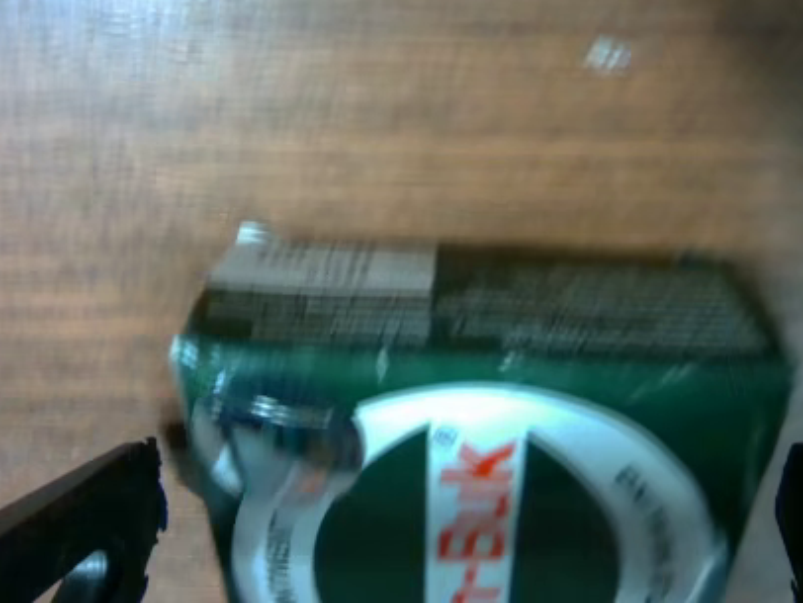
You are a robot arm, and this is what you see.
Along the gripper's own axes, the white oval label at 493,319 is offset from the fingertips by 0.3 cm to the right, 3.6 cm up and 1.3 cm back.
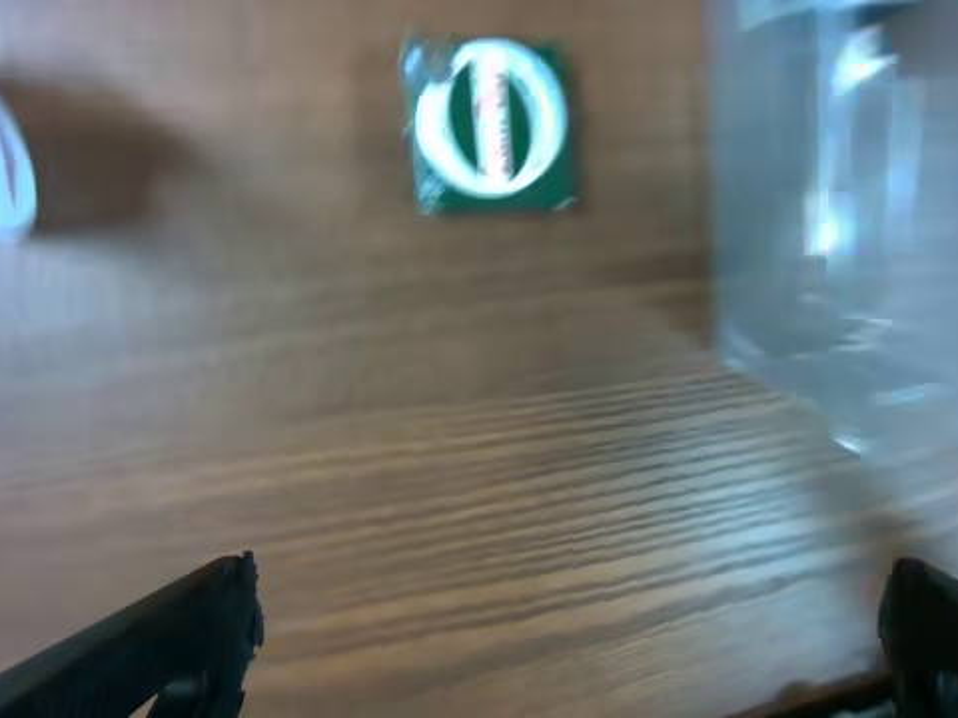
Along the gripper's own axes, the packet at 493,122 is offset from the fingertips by 3.2 cm to the left, 4.4 cm up and 19.9 cm forward.
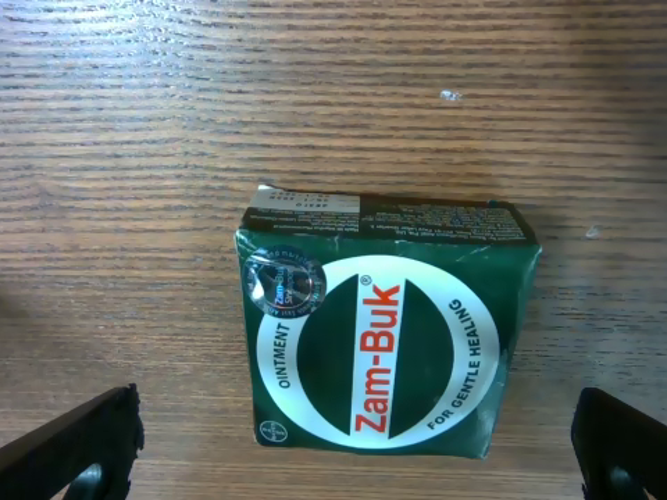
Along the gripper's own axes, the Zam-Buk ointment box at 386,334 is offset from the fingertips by 0.7 cm to the right, 1.2 cm up and 1.1 cm forward.
